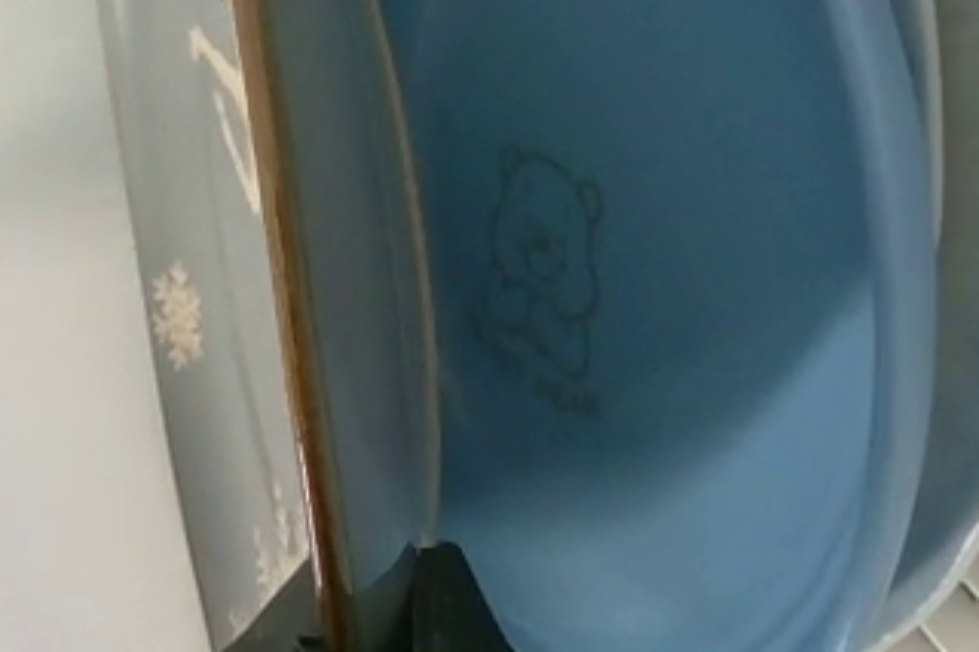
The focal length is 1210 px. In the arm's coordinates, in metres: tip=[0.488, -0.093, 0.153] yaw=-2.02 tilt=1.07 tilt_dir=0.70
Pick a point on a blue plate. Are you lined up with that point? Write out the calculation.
Blue plate: at (662, 102)
Going straight down, the gripper lands at: (771, 435)
Offset right in the picture ≈ -0.032 m
Offset up in the picture ≈ 0.042 m
Picture right, in the arm's axes = (cos(yaw), sin(yaw)) = (cos(-2.02), sin(-2.02)) = (-0.434, -0.901)
Picture up, in the arm's axes = (-sin(yaw), cos(yaw)) = (0.901, -0.434)
Move = offset right × picture right + offset up × picture up = -0.032 × (-0.434, -0.901) + 0.042 × (0.901, -0.434) = (0.052, 0.011) m
Goal = tip + move = (0.488, -0.093) + (0.052, 0.011) = (0.540, -0.082) m
Length of the move = √(0.052² + 0.011²) = 0.053 m
Lined up (within 0.02 m)? 0.053 ≥ 0.02, so no
